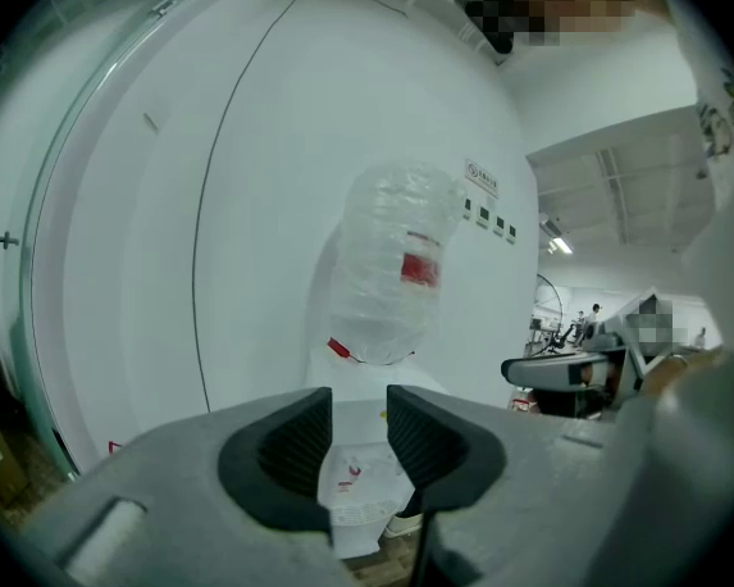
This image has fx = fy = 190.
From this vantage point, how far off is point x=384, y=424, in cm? approximately 33.1 cm
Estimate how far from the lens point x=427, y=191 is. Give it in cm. approximately 35.7 cm
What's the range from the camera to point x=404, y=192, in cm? approximately 35.2 cm
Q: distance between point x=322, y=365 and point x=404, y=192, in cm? approximately 40.3 cm
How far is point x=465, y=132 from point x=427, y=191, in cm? approximately 78.9 cm
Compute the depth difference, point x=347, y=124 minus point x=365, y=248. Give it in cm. approximately 18.4 cm
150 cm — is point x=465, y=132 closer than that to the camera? yep
